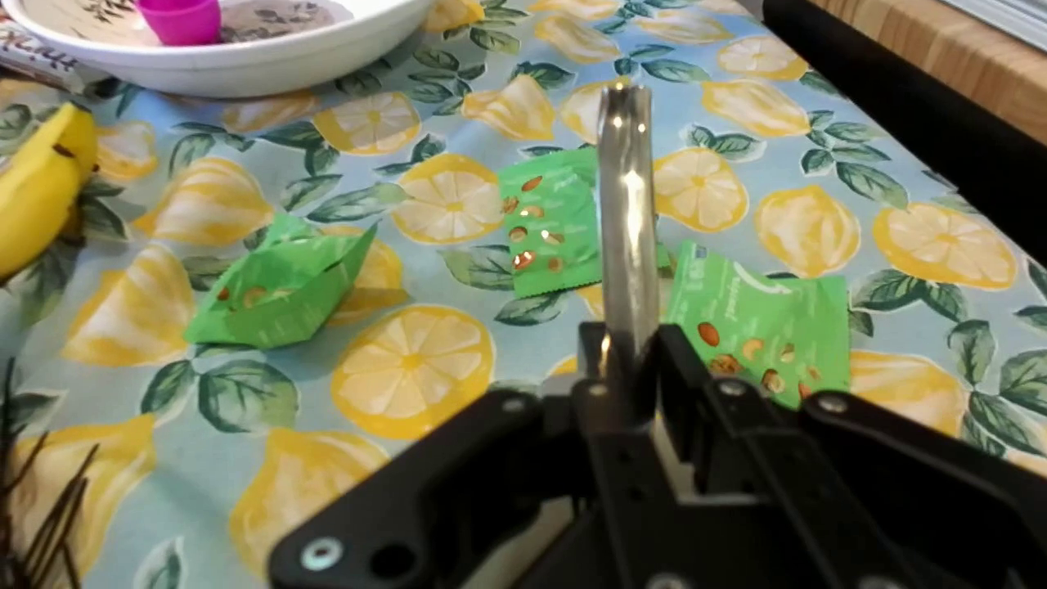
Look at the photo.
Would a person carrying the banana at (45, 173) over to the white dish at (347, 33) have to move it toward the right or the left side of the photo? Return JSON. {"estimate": "right"}
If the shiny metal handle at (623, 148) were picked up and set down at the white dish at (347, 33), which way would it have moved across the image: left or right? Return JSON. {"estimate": "left"}
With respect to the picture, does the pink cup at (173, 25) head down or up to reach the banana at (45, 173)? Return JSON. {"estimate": "down"}
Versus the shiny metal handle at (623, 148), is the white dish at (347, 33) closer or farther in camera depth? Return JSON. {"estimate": "farther"}
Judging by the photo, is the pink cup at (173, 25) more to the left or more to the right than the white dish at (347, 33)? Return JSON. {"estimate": "left"}
